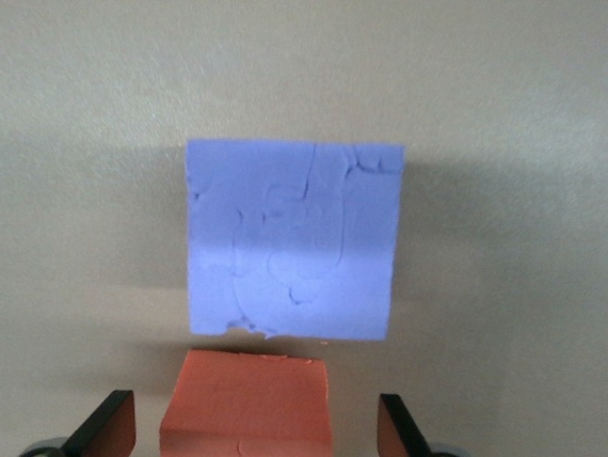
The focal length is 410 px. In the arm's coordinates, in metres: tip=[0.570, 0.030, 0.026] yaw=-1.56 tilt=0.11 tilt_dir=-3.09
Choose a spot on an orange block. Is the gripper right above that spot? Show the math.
Orange block: pixel (245, 432)
Where the gripper would land: (256, 417)
Gap right in the picture: about -0.002 m
Gap up in the picture: about 0.010 m (as if seen from straight overhead; perspective puts the point's pixel below the landing spot)
Picture right, in the arm's axes = (cos(yaw), sin(yaw)) = (cos(-1.56), sin(-1.56)) = (0.011, -1.000)
Picture up, in the arm's axes = (-sin(yaw), cos(yaw)) = (1.000, 0.011)
Move = gap right * picture right + gap up * picture up = -0.002 * (0.011, -1.000) + 0.010 * (1.000, 0.011) = (0.010, 0.002) m
Target = tip + move = (0.570, 0.030) + (0.010, 0.002) = (0.580, 0.032) m
Distance to move = sqrt(0.010^2 + 0.002^2) = 0.010 m
Lined up (within 0.02 m)? 0.010 < 0.02, so yes
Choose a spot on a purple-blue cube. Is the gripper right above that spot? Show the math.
Purple-blue cube: pixel (293, 252)
Where the gripper would land: (256, 417)
Gap right in the picture: about 0.015 m
Gap up in the picture: about 0.072 m
Picture right, in the arm's axes = (cos(yaw), sin(yaw)) = (cos(-1.56), sin(-1.56)) = (0.011, -1.000)
Picture up, in the arm's axes = (-sin(yaw), cos(yaw)) = (1.000, 0.011)
Move = gap right * picture right + gap up * picture up = 0.015 * (0.011, -1.000) + 0.072 * (1.000, 0.011) = (0.072, -0.014) m
Target = tip + move = (0.570, 0.030) + (0.072, -0.014) = (0.642, 0.016) m
Distance to move = sqrt(0.072^2 + (-0.014)^2) = 0.073 m
Lined up (within 0.02 m)? 0.073 >= 0.02, so no
